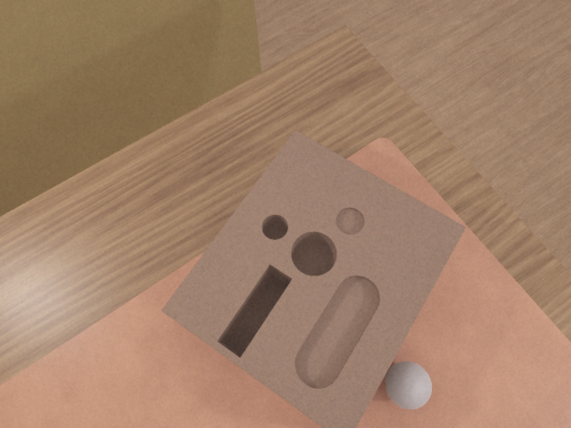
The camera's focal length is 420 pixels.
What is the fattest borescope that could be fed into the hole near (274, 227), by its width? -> 2.4 cm.
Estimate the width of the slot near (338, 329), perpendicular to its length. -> 3.7 cm.
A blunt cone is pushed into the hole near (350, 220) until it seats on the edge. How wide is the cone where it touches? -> 2.6 cm.
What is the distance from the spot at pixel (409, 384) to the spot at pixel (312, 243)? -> 14.9 cm.
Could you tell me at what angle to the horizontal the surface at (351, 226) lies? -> 0 deg.
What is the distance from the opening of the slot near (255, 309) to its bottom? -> 4.7 cm.
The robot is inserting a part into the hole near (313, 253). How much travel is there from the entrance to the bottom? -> 2.9 cm.
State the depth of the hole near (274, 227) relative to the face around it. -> 2.4 cm.
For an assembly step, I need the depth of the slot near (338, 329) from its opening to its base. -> 0.7 cm.
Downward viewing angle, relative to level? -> 71 deg.
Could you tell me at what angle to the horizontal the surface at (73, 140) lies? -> 90 deg.
